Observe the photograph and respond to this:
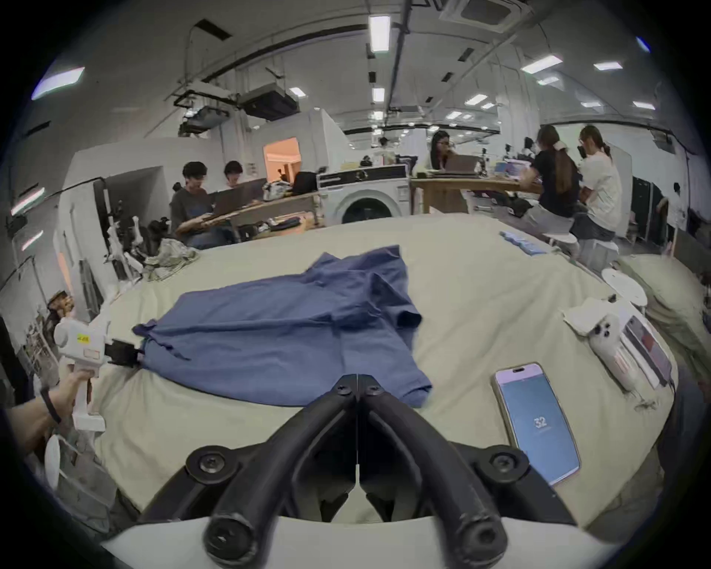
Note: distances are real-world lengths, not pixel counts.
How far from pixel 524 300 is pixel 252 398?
1.476 ft

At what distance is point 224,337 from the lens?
316 millimetres

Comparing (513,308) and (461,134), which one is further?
(461,134)

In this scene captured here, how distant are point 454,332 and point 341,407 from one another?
242 mm

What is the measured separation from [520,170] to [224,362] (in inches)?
79.76

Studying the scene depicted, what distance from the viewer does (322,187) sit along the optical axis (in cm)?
127.7

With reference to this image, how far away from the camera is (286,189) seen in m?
1.435

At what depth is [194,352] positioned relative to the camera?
0.284m

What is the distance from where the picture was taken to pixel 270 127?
4.811m

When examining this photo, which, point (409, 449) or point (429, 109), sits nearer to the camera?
point (409, 449)

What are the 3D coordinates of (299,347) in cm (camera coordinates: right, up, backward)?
(-8.0, -8.9, -28.5)

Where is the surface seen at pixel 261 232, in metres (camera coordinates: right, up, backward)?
(-0.993, 0.560, -2.055)

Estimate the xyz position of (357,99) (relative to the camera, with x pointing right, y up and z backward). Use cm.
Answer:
(5.9, 652.3, -551.4)

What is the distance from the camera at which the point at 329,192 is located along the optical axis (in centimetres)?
128.7

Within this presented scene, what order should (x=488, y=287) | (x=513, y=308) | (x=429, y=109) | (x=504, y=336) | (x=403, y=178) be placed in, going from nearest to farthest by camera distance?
(x=504, y=336), (x=513, y=308), (x=488, y=287), (x=403, y=178), (x=429, y=109)

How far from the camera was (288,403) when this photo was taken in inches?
8.18

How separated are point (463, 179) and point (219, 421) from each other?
1.529 metres

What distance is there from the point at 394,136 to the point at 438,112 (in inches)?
83.78

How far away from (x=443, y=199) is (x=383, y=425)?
2.034 metres

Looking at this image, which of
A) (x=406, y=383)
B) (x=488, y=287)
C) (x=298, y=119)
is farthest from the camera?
(x=298, y=119)

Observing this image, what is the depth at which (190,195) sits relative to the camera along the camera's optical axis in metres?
1.428

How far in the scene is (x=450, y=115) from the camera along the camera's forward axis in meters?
5.839

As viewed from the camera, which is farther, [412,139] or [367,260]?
[412,139]
